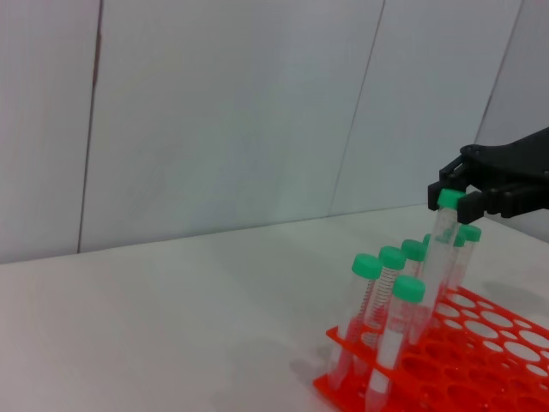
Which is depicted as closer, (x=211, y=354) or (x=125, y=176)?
(x=211, y=354)

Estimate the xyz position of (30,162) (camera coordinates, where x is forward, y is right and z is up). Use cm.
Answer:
(48.7, -22.0, 4.2)

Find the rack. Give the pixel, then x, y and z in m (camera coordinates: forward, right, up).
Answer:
(480,342), at (0.430, 0.173, -0.110)

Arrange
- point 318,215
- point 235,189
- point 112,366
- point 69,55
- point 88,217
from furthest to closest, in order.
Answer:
1. point 318,215
2. point 235,189
3. point 88,217
4. point 69,55
5. point 112,366

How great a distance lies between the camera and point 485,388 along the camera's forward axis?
0.375 metres

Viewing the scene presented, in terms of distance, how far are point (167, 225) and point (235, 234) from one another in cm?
9.6

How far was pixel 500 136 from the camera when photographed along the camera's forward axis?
0.979 metres

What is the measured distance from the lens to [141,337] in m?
0.434

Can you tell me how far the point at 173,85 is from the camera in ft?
1.797

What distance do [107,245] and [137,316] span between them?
140mm

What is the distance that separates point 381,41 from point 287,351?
46.5cm

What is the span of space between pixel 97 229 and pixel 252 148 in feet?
0.693

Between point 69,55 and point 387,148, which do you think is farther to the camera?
point 387,148

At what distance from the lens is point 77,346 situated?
40.8 centimetres

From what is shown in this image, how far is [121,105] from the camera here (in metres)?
0.520

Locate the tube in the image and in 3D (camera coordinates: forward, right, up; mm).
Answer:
(437,257), at (402, 129, -38)

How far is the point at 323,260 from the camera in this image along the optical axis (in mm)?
654

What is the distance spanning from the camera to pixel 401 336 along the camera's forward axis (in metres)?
0.358

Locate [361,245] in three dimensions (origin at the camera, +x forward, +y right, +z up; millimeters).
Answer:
(728, 129, -53)
